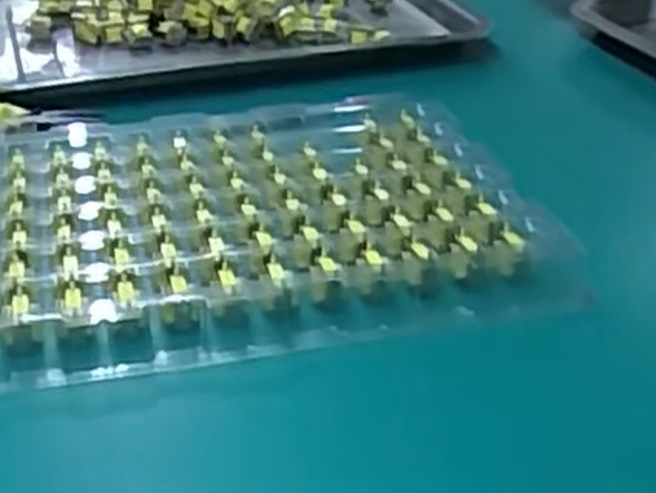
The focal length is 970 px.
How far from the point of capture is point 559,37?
2.408ft

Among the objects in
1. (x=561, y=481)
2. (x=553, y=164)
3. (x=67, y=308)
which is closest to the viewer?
(x=67, y=308)

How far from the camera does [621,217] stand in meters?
0.56

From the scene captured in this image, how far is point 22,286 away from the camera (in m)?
0.41

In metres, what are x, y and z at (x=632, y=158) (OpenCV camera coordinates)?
(0.180, -0.052, 0.586)

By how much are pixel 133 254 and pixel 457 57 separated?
1.145 feet

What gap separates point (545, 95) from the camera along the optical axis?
0.66 meters

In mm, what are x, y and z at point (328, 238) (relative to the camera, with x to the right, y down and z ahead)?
(0, -4, 442)

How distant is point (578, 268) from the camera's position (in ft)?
1.43

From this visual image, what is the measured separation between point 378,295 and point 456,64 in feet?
1.04

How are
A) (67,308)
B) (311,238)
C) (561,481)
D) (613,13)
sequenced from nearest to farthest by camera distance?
(67,308)
(311,238)
(561,481)
(613,13)

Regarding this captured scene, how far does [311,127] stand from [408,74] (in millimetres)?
155

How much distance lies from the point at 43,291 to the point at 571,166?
34.0cm

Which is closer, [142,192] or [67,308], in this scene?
[67,308]

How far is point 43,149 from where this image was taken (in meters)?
0.53

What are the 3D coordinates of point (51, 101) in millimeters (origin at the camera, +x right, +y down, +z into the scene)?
(-173, -91, 596)

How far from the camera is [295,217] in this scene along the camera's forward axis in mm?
470

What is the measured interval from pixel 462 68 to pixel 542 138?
3.82 inches

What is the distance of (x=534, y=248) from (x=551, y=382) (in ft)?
0.23

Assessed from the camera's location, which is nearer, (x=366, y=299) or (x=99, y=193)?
(x=366, y=299)

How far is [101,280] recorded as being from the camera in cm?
42.0

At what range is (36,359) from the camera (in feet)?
1.30

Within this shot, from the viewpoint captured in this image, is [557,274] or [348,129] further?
[348,129]
